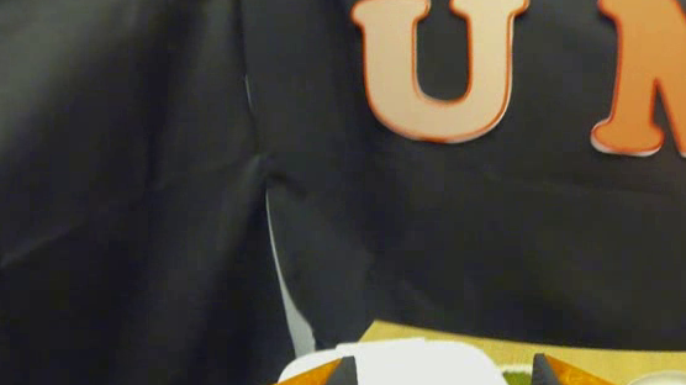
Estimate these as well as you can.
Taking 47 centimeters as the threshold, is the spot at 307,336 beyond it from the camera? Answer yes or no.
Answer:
Yes.
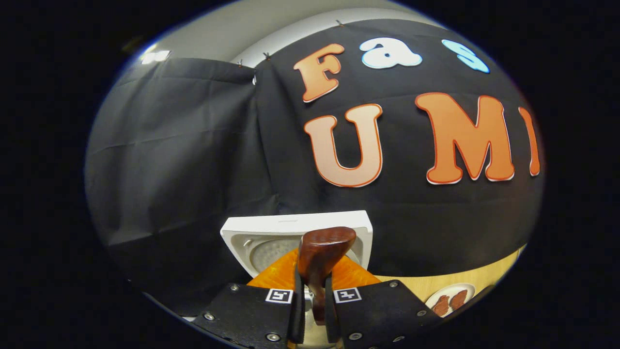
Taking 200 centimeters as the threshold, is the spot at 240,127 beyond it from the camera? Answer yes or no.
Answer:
No.
